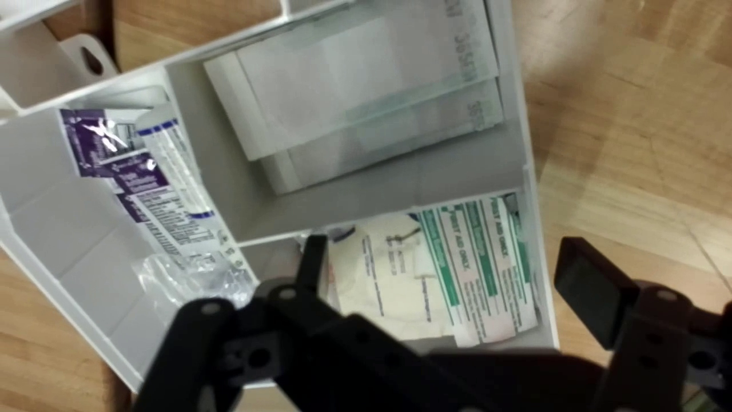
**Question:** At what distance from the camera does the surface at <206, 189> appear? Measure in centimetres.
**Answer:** The camera is 15.4 centimetres from the surface at <206, 189>.

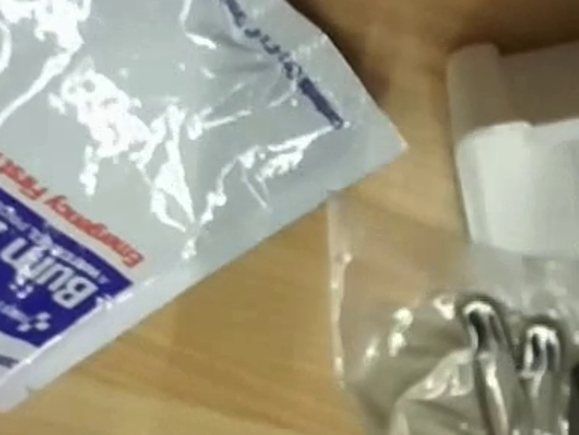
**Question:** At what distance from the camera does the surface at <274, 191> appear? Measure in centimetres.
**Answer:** The camera is 27.0 centimetres from the surface at <274, 191>.

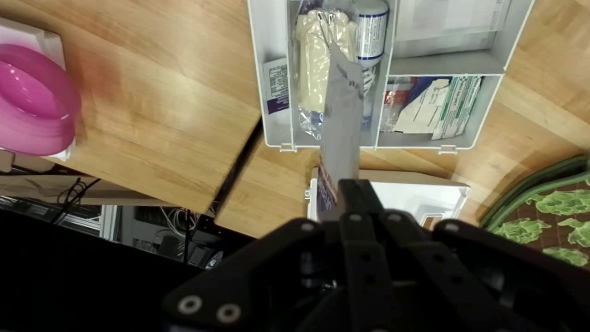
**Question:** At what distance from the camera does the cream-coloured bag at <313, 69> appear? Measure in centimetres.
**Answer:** The camera is 32.0 centimetres from the cream-coloured bag at <313, 69>.

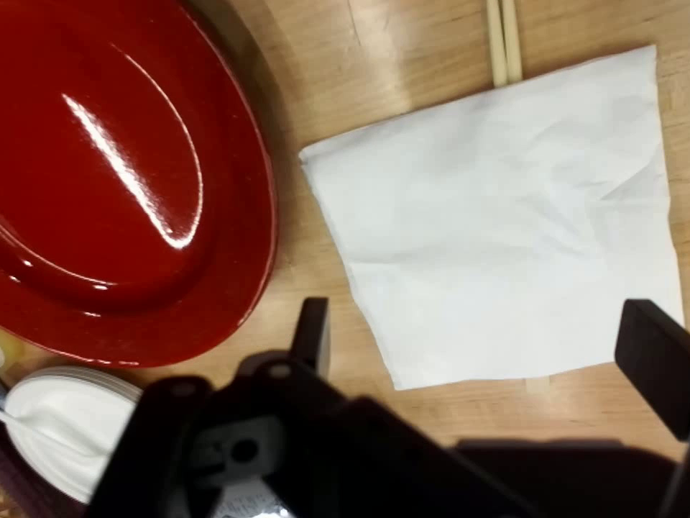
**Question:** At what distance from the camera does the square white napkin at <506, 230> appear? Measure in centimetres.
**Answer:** The camera is 26.3 centimetres from the square white napkin at <506, 230>.

